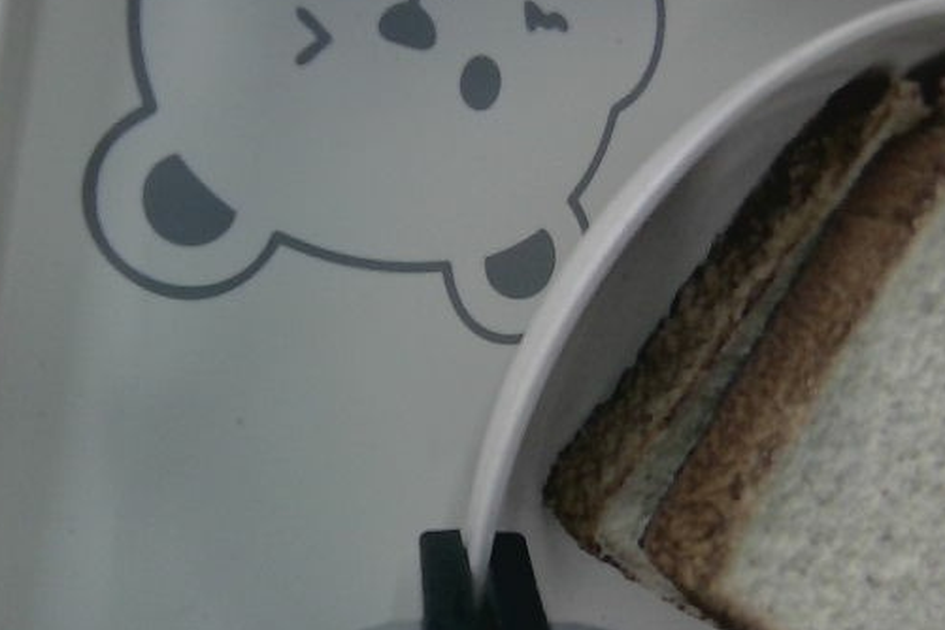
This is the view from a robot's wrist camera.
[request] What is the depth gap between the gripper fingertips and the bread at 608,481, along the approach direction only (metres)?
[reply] About 0.02 metres.
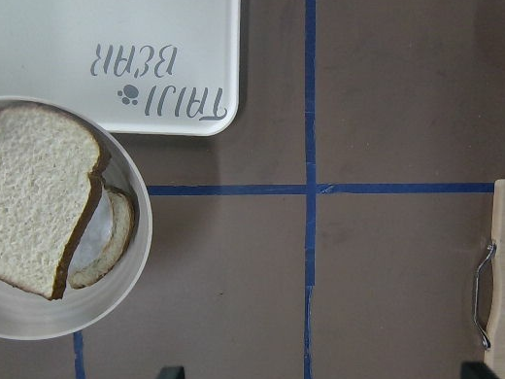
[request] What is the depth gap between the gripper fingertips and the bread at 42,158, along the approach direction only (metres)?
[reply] About 0.18 metres.
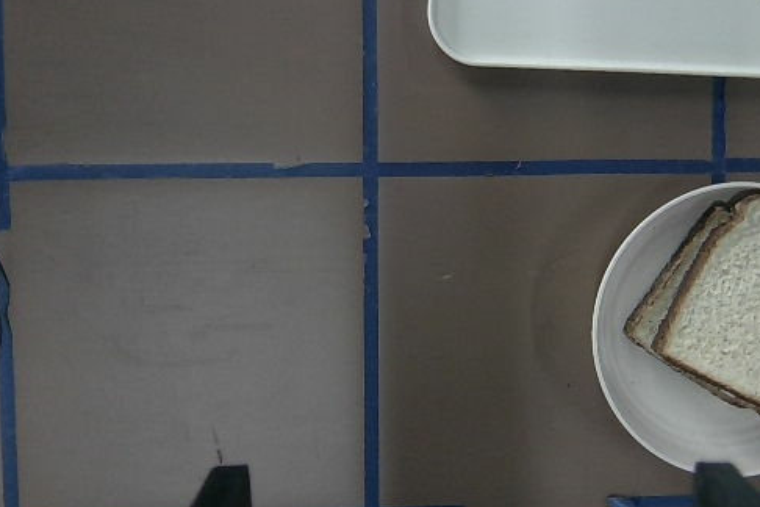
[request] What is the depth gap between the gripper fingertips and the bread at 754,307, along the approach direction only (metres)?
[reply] About 0.31 metres.
